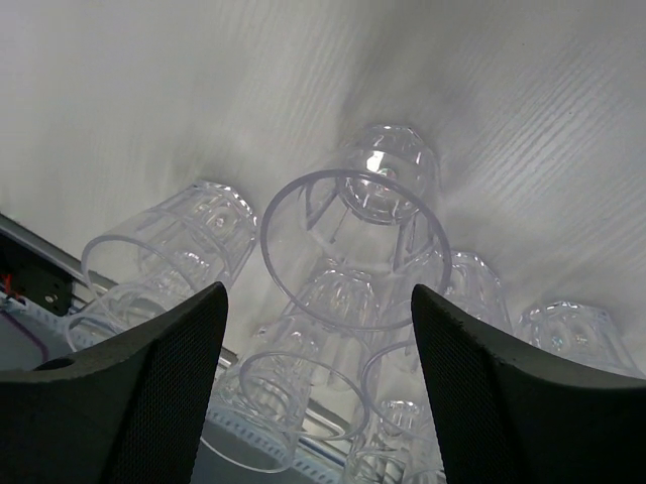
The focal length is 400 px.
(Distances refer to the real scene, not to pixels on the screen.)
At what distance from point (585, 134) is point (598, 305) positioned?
0.370 ft

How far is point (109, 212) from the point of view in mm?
329

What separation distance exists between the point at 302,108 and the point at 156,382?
0.599 feet

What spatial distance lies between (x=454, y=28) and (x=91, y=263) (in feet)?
1.19

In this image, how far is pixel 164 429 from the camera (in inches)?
3.55

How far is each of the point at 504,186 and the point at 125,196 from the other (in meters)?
0.28

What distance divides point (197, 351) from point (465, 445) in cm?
7.4

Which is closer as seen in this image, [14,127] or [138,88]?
[138,88]

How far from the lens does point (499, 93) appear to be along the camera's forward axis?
0.645 ft

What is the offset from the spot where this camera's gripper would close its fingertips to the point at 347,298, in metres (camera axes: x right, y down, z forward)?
(0.020, 0.025, 0.145)

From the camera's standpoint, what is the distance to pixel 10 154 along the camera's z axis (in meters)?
0.33

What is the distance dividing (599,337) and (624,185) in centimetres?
9.8

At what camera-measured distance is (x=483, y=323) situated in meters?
0.10

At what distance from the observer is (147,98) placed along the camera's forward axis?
25.7 centimetres

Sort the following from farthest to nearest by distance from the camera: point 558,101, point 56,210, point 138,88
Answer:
1. point 56,210
2. point 138,88
3. point 558,101

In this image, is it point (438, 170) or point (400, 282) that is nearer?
point (438, 170)

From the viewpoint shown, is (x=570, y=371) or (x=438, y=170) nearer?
(x=570, y=371)

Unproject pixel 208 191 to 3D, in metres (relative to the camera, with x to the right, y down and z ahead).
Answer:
(-0.082, -0.036, 0.277)

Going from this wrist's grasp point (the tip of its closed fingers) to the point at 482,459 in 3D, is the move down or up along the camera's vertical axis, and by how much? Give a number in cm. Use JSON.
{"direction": "down", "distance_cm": 2.7}

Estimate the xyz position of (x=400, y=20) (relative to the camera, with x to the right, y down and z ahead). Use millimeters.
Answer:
(37, -108, 192)

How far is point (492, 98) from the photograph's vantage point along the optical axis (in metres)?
0.20

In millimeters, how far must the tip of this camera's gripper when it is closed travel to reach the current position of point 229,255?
121

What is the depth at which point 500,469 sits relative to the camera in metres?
0.08

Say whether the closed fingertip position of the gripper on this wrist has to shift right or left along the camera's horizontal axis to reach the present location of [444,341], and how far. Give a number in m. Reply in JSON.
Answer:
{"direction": "right", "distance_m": 0.035}

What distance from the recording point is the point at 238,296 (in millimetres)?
340

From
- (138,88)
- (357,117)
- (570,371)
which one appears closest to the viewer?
(570,371)

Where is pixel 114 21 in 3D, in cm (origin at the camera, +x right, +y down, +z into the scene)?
(-12.6, -13.2, 23.4)
